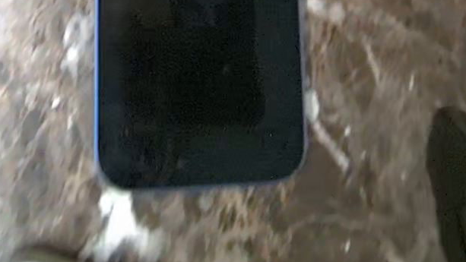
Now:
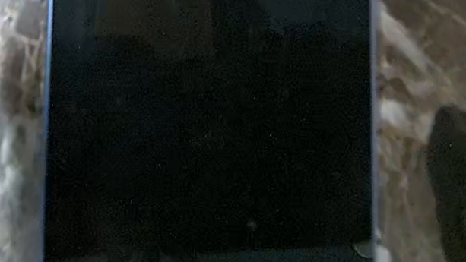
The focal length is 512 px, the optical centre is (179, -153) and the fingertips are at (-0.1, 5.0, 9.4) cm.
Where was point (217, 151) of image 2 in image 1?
[205, 33]
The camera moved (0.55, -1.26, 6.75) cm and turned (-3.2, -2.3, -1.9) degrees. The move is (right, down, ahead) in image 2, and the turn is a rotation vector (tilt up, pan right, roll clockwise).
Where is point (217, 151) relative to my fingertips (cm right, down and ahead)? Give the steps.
In image 1: (205, 33)
Lens distortion: small
Corrected for the turn = (205, 33) rotated by (3.2, 2.3, 1.9) degrees = (219, 3)
Disparity in y = 3 - 151 = -148 px
Pixels from centre = 3 - (-153) = 156 px
Depth = (focal length × move down - pixels from centre × move ahead) / disparity = (512 × (-1.26) - 156 × 6.75) / (-148) = (-645.12 - 1053) / (-148) = -1698.12 / (-148) = 11.5 cm
Right of the camera ≈ 0.9 cm
Down from the camera ≈ 6.4 cm
From the fingertips = (right, down, depth) - fingertips = (0.9, 6.4, 11.5) - (-0.1, 5.0, 9.4) = (1.0, 1.4, 2.1) cm
Would the fingertips close on that exact spot? no
